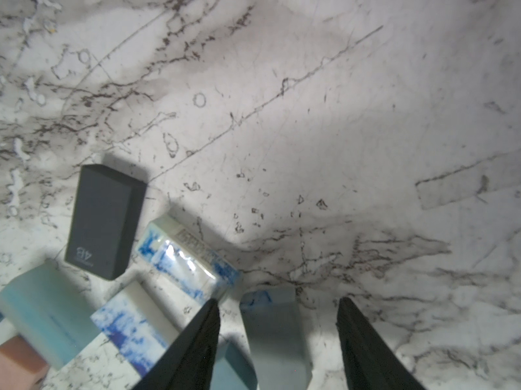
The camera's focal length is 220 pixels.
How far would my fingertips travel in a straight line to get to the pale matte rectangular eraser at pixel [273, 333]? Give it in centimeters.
1.1 centimeters
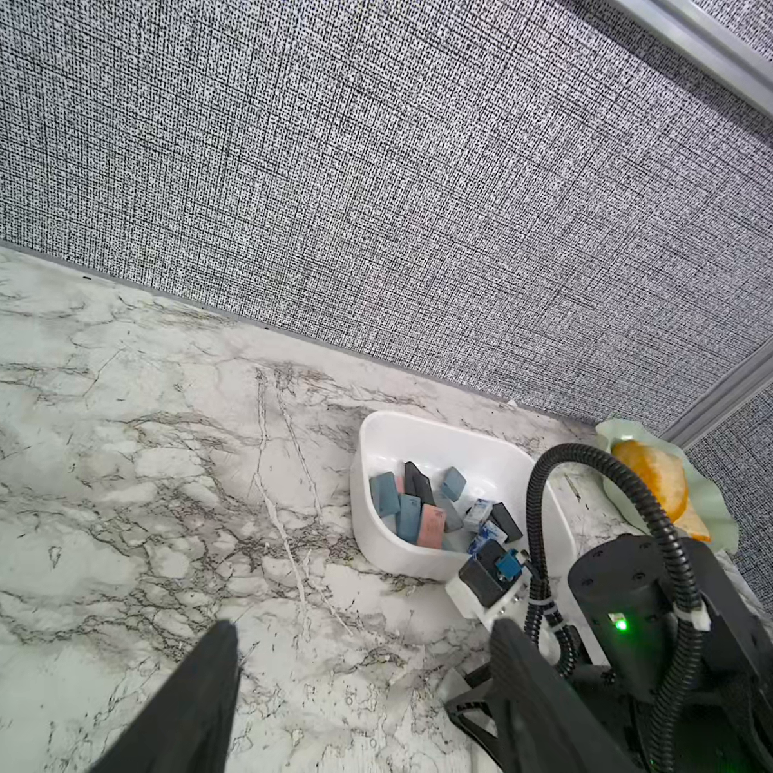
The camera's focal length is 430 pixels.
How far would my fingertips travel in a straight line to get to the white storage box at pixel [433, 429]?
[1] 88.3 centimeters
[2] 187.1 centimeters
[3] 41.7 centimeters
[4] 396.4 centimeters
[3]
